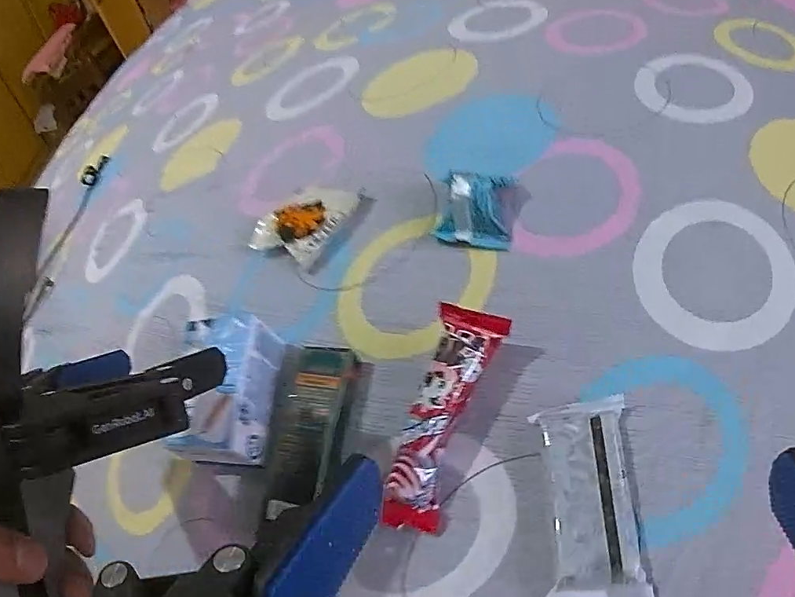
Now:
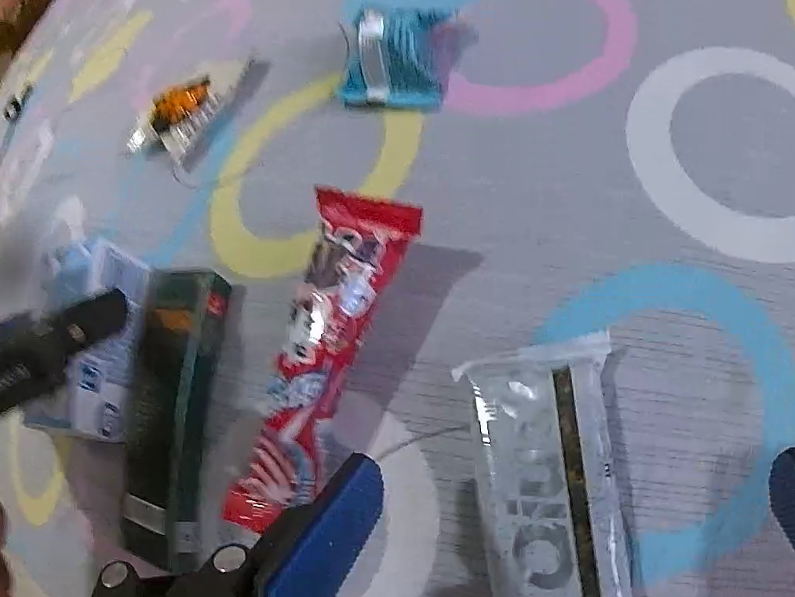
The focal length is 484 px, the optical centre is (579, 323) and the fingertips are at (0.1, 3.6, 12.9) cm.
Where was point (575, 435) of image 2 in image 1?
[604, 454]
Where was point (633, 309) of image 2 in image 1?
[639, 383]
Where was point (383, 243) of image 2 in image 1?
[487, 340]
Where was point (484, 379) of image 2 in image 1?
[548, 421]
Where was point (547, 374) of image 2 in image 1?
[586, 418]
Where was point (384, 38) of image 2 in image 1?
[470, 197]
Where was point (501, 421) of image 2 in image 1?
[558, 445]
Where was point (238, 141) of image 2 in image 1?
[355, 258]
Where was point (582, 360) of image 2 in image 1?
[607, 411]
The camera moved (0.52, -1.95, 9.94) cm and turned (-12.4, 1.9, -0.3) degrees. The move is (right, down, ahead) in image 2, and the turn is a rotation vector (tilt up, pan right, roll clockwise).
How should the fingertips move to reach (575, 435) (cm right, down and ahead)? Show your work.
Match in image 1: (604, 454)
Lens distortion: small
With the camera's turn undone = (604, 454) rotated by (12.4, -1.9, 0.3) degrees = (587, 346)
Disparity in y = 346 - 435 = -89 px
Pixels from centre = 346 - 323 = 23 px
Depth = (focal length * move down - pixels from centre * move ahead) / disparity = (484 * (-1.95) - 23 * 9.94) / (-89) = (-943.8 - 228.62) / (-89) = -1172.42 / (-89) = 13.2 cm
Right of the camera = (x - centre x) * depth / focal length = (575 - 579) * 13.2 / 484 = -0.1 cm
Down from the camera = (y - centre y) * depth / focal length = (435 - 323) * 13.2 / 484 = 3.1 cm
From the fingertips = (right, down, depth) - fingertips = (-0.1, 3.1, 13.2) - (0.1, 3.6, 12.9) = (-0.2, -0.5, 0.3) cm
Between the fingers? yes
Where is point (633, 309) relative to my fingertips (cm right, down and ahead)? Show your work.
Match in image 1: (639, 383)
Lens distortion: small
With the camera's turn undone = (639, 383) rotated by (12.4, -1.9, 0.3) degrees = (622, 278)
Disparity in y = 278 - 309 = -31 px
Pixels from centre = 278 - 323 = -45 px
Depth = (focal length * move down - pixels from centre * move ahead) / disparity = (484 * (-1.95) - (-45) * 9.94) / (-31) = (-943.8 - (-447.3)) / (-31) = -496.5 / (-31) = 16.0 cm
Right of the camera = (x - centre x) * depth / focal length = (633 - 579) * 16.0 / 484 = 1.8 cm
Down from the camera = (y - centre y) * depth / focal length = (309 - 323) * 16.0 / 484 = -0.5 cm
From the fingertips = (right, down, depth) - fingertips = (1.8, -0.5, 16.0) - (0.1, 3.6, 12.9) = (1.7, -4.1, 3.1) cm
Between the fingers? no
